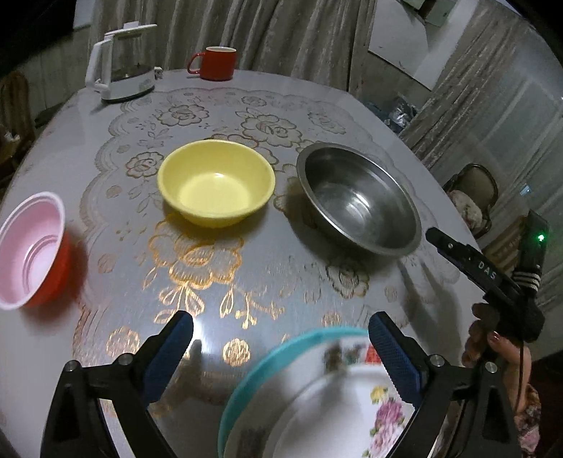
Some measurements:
What's the camera-distance offset of the spot at pixel x=416, y=144 beyond the spot at pixel x=351, y=181?
Approx. 168.0 centimetres

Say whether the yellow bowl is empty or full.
Empty

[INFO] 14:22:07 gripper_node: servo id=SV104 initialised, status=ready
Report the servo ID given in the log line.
The servo ID is SV104.

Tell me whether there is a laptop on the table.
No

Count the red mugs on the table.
One

Which one is farther, camera-wise: the spot at pixel x=390, y=116 or the yellow bowl located at x=216, y=183?
The spot at pixel x=390, y=116

The shiny steel bowl located at x=358, y=202 and the yellow bowl located at x=216, y=183: distance?
Approx. 19.4 centimetres

What's the distance from my viewpoint to the shiny steel bowl located at x=358, y=202?
Approx. 30.4 centimetres

